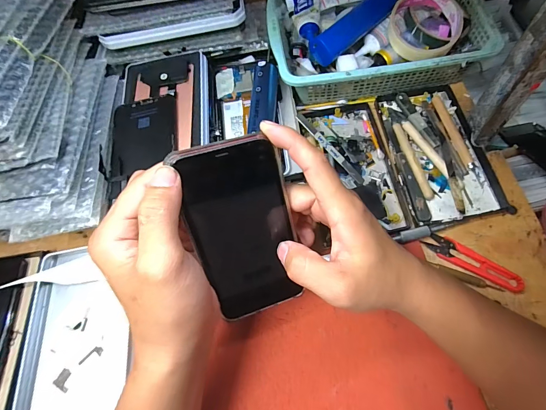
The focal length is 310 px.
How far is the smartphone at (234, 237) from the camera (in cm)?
24.3
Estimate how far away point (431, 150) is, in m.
0.37
